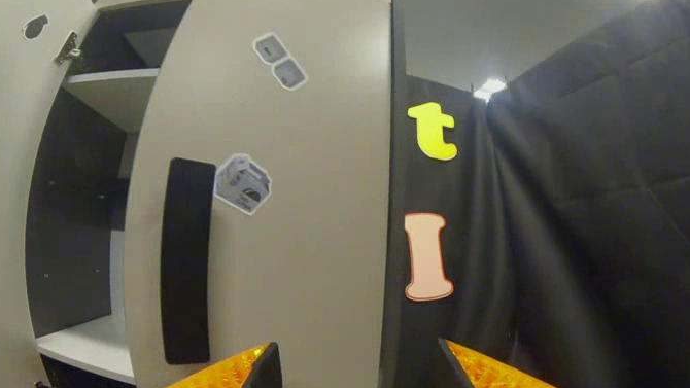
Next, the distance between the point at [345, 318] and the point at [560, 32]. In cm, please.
175.7 centimeters.
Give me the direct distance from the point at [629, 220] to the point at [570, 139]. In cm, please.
34.2 centimeters.
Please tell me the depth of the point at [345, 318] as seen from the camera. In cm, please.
31.5 centimeters.
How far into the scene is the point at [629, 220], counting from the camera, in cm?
59.1 centimeters.
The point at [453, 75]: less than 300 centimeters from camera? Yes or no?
Yes.
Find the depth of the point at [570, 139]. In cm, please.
81.0 centimeters.
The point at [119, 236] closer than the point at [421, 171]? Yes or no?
Yes.
